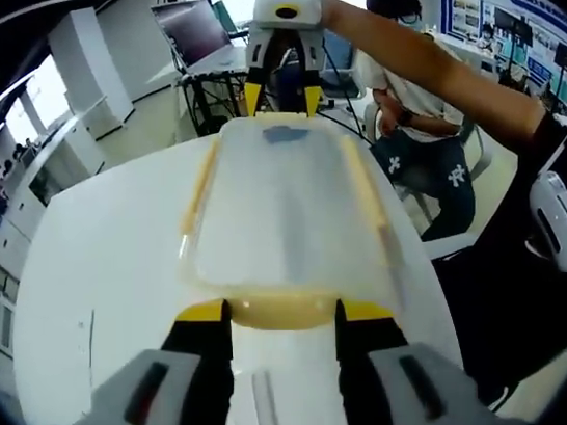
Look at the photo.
> Quick check: how far is pixel (143, 102) from pixel (142, 76) in centimetres?
Estimated: 54.9 cm.
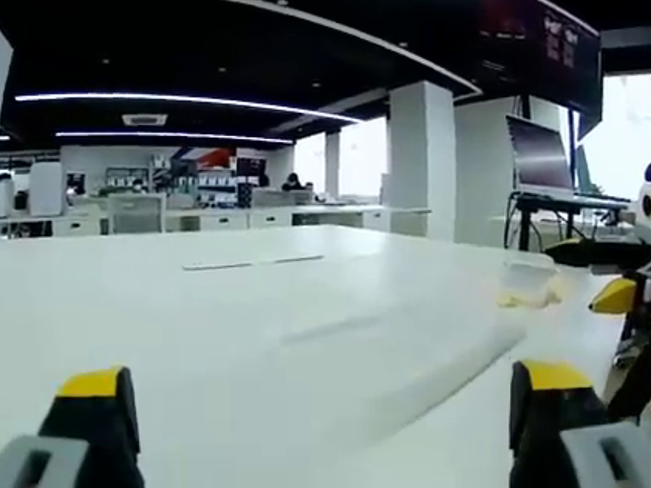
> Quick check: how far is pixel (118, 96) from pixel (323, 175) in centimetres?
Estimated: 368.0 cm.
